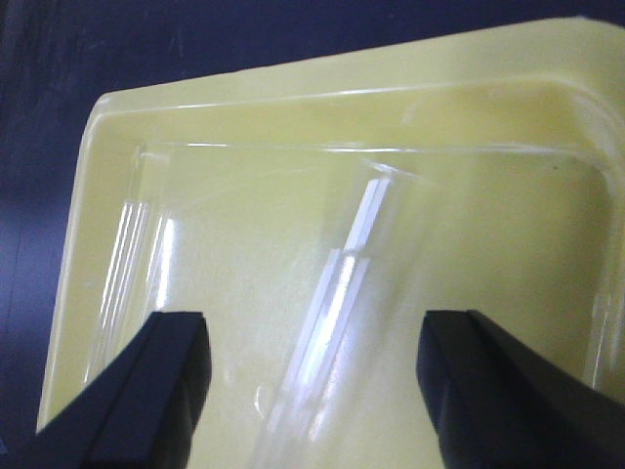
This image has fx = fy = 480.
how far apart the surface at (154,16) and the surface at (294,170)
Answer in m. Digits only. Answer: 0.188
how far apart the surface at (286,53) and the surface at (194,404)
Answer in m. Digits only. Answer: 0.169
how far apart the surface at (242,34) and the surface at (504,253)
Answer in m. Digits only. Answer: 0.176
